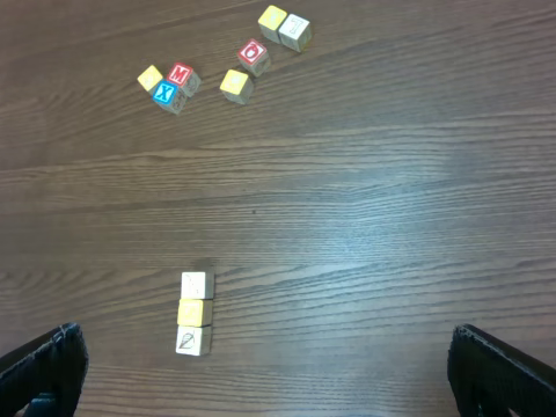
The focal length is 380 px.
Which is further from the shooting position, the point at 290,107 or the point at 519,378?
the point at 290,107

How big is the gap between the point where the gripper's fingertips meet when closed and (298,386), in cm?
35.8

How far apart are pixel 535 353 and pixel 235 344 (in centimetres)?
30.8

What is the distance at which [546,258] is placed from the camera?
15.15 inches

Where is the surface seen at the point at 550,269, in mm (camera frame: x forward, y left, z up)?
(382, -272, -61)

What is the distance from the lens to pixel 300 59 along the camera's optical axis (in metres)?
0.498

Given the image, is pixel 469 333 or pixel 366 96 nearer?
pixel 469 333

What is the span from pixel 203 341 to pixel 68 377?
358mm

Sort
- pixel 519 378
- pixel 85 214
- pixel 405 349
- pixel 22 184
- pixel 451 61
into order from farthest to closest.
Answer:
pixel 22 184 > pixel 85 214 > pixel 451 61 > pixel 405 349 > pixel 519 378

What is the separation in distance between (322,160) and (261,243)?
12.6 centimetres

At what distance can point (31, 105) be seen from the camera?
596 millimetres

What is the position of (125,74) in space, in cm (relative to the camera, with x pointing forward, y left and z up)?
(56.4, 23.3, 20.5)

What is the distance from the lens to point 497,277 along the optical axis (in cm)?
39.1

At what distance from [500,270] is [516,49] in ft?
0.835

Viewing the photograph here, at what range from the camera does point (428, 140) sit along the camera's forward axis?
0.437 m

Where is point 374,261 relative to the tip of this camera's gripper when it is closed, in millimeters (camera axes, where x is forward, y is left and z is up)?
(328, -111, -24)

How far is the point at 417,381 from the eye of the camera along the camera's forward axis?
38.8 cm

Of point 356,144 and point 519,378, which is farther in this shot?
point 356,144

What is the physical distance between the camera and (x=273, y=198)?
0.466 metres

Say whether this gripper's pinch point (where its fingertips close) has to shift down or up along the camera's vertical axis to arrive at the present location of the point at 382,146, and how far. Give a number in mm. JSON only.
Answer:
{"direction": "up", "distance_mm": 108}

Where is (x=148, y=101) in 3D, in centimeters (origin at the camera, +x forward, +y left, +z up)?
(54.3, 18.9, 15.7)

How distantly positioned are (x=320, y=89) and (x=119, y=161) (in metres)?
0.298

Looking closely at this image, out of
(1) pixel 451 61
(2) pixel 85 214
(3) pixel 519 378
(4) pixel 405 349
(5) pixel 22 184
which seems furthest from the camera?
(5) pixel 22 184

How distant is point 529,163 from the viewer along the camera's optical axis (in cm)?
40.7

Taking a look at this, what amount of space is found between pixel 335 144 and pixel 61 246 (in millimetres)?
405

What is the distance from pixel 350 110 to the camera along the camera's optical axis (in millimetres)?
467

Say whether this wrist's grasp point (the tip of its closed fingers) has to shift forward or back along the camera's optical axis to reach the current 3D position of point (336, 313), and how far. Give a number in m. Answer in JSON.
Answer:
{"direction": "forward", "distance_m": 0.326}
